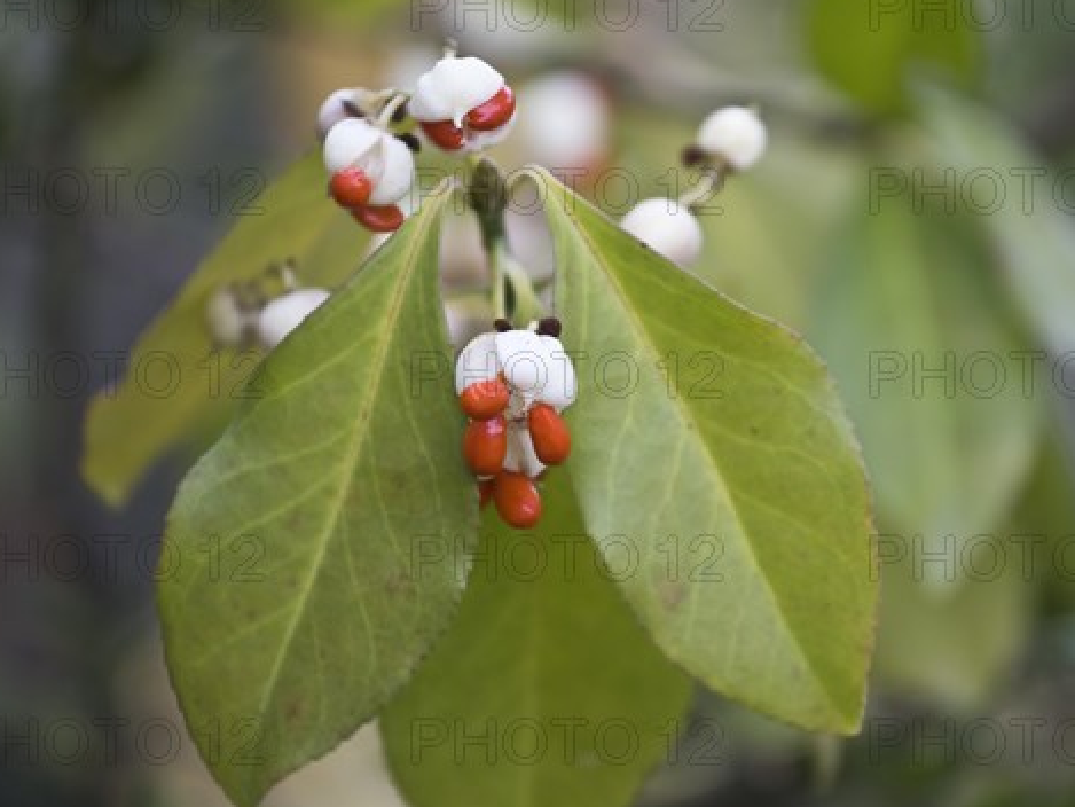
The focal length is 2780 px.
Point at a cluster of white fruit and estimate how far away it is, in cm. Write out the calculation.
Position in the image: (514, 413)
Endpoints: (512, 526), (519, 331)
Size in pixels = sqrt((519 - 512)**2 + (526 - 331)**2) = 195 px
Actual size ~ 1.8 cm
Distance = focal length * actual size / size in pixels = 2780 * 1.8 / 195 = 25.7 cm
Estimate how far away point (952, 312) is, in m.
0.38
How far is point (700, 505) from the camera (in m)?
0.27
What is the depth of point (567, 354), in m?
0.26
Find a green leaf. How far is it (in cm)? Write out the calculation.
Position in the image: (324, 526)
Endpoints: (232, 796), (438, 191)
Size in pixels = sqrt((438 - 232)**2 + (796 - 191)**2) = 639 px
Actual size ~ 6.0 cm
Distance = focal length * actual size / size in pixels = 2780 * 6.0 / 639 = 26.1 cm
